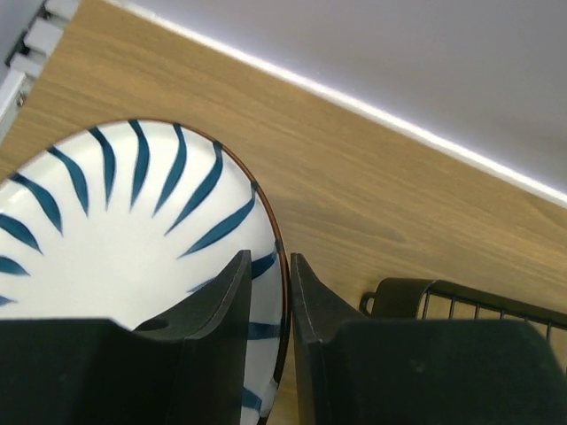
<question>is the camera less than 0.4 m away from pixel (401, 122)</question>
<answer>Yes.</answer>
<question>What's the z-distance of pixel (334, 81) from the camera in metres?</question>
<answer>Around 0.239 m.</answer>
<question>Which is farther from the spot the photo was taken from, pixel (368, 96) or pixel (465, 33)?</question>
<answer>Pixel (368, 96).</answer>
